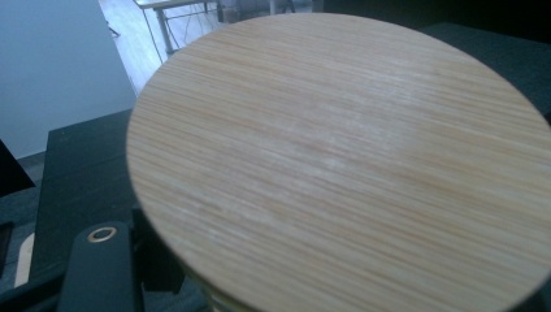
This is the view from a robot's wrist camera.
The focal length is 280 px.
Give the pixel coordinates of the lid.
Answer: [338, 163]
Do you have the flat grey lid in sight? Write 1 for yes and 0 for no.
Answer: 0
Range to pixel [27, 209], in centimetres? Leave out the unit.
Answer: 140
